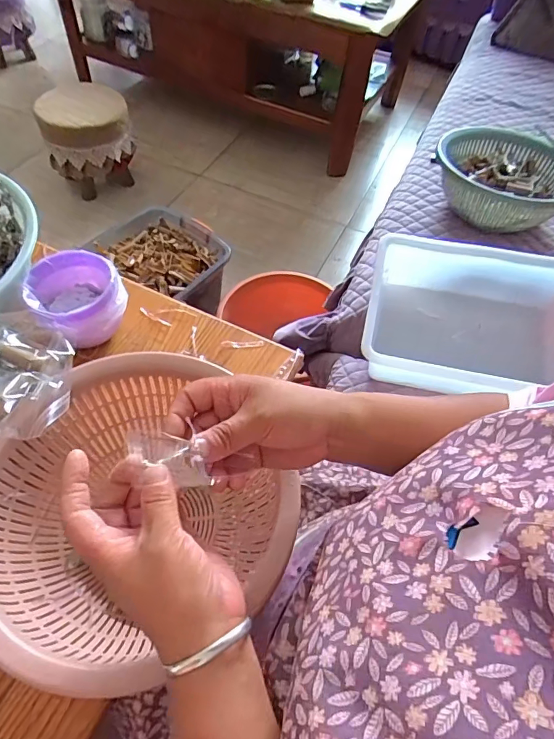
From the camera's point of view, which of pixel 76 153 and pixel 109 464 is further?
pixel 76 153

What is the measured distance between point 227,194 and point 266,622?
1.503 m

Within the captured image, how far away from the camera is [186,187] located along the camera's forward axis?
5.541 ft

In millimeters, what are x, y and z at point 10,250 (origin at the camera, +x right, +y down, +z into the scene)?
(-350, -156, 590)

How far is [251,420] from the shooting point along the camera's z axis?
32.4 centimetres

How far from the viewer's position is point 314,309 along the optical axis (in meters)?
1.300

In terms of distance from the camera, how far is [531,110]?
44.36 inches

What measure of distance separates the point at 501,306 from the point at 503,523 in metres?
0.632

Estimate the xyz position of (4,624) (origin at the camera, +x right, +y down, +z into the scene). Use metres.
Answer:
(-0.207, 0.194, 0.342)

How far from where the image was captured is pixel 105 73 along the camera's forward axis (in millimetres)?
2128

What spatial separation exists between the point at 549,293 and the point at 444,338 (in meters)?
0.176

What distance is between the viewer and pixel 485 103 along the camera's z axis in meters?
1.162

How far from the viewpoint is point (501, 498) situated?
23.9cm

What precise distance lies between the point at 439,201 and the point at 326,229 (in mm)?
646

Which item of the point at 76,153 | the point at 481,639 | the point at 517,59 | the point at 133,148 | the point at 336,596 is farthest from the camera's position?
the point at 133,148

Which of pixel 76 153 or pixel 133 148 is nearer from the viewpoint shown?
pixel 76 153

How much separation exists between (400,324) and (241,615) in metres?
0.590

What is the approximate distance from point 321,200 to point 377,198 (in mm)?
231

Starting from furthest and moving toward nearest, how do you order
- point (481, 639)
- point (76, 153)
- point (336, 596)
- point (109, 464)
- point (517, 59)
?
point (76, 153), point (517, 59), point (109, 464), point (336, 596), point (481, 639)

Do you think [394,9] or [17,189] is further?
[394,9]

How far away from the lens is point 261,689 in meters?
0.266

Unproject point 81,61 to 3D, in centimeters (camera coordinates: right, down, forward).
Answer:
(-80.4, -126.4, 184.6)

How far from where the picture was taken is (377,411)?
1.182 feet
